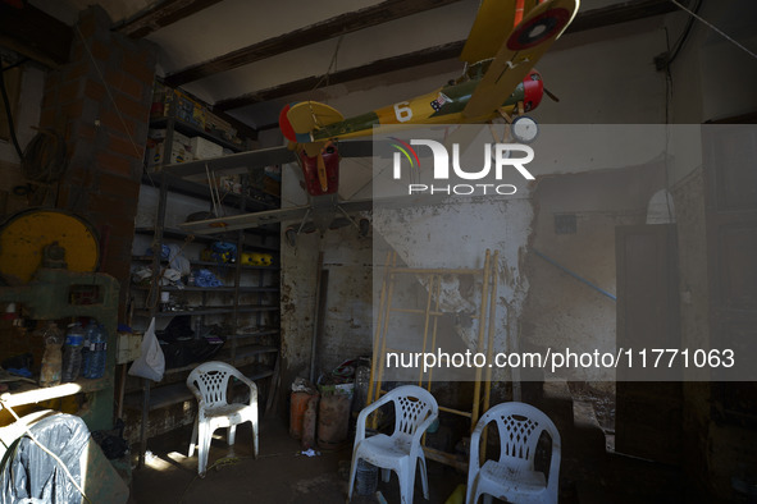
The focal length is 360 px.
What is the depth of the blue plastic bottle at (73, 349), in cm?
167.2
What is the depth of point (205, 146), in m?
3.447
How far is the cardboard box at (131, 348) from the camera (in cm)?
197.9
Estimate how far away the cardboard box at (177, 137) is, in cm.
328.9
